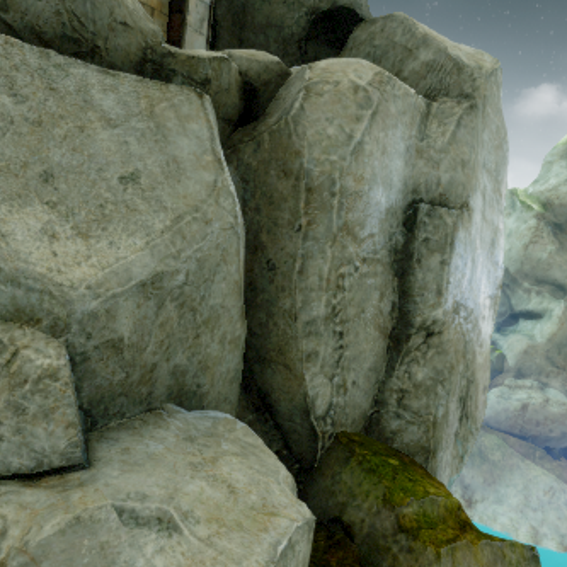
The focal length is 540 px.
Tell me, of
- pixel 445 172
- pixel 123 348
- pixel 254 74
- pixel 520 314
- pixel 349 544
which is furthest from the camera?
pixel 520 314

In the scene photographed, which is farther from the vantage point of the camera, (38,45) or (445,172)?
(445,172)

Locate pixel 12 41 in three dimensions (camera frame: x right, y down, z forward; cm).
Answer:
(-308, -273, 680)

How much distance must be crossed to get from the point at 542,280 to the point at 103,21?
175 feet

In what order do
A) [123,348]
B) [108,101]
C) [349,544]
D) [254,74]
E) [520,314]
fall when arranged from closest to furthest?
[123,348], [108,101], [349,544], [254,74], [520,314]

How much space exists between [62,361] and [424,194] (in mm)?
7963

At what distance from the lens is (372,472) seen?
886cm

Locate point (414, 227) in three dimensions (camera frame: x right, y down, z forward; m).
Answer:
(2.58, -1.06, 10.72)

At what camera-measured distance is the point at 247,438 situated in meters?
7.11

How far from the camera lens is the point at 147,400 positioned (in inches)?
271

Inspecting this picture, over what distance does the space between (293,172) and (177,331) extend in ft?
10.8

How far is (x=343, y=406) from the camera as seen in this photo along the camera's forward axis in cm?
998

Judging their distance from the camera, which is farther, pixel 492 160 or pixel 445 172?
pixel 492 160

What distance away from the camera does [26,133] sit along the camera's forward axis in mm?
6659

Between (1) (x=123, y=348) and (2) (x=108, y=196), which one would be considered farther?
(2) (x=108, y=196)

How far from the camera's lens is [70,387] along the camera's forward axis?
5.43 m

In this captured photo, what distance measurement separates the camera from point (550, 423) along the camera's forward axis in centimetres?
4430

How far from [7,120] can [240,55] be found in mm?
4792

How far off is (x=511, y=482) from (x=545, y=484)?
2740 millimetres

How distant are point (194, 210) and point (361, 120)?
341cm

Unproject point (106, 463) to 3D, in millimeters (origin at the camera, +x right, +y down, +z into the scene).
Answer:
(-1816, 1874, 5547)

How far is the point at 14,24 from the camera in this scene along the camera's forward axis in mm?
7511

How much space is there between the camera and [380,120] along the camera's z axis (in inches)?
371
